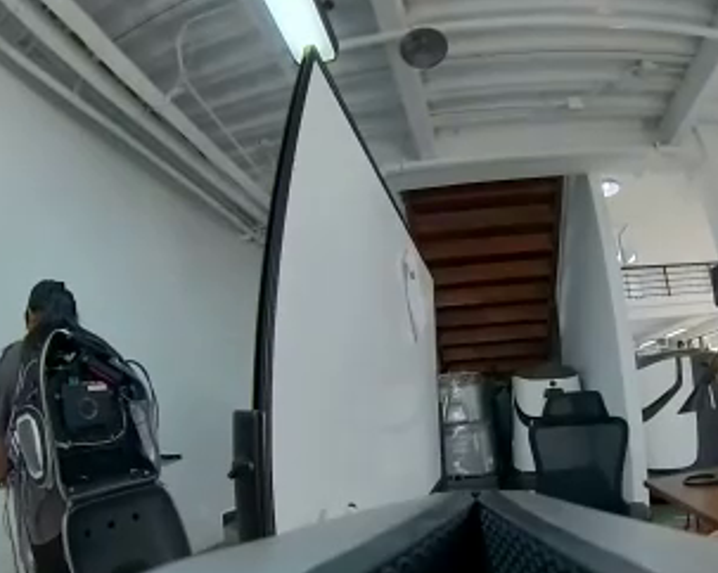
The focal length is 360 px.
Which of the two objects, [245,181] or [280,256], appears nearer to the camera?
[280,256]

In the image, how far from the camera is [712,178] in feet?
5.161

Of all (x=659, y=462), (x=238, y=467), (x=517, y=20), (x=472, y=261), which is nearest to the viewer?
(x=238, y=467)

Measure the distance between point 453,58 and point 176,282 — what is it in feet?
7.427

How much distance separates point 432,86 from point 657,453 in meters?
2.701

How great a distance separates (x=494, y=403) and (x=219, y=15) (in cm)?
323.8

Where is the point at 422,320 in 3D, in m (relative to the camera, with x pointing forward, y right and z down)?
(1.393, 0.248, 0.136)

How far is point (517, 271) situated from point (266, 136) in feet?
7.541

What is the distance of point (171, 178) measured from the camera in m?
2.512

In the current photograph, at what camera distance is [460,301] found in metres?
3.181

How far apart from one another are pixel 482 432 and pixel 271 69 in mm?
2843

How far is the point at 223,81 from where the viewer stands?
2.115 metres

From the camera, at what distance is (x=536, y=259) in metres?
2.871

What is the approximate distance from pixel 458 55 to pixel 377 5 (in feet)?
1.962

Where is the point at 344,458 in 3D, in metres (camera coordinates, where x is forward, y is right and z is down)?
(0.597, -0.034, 0.298)

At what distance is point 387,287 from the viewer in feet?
3.148

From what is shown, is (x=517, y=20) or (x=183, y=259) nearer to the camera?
(x=517, y=20)

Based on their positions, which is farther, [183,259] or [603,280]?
[183,259]

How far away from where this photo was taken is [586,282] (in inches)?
87.86

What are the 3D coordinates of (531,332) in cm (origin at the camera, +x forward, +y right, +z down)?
(317.0, 166.3, 45.2)

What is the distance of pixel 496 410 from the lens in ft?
8.920

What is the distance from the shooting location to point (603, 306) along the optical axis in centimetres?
194.6

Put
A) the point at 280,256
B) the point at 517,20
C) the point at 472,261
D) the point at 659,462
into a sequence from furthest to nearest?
the point at 472,261
the point at 659,462
the point at 517,20
the point at 280,256
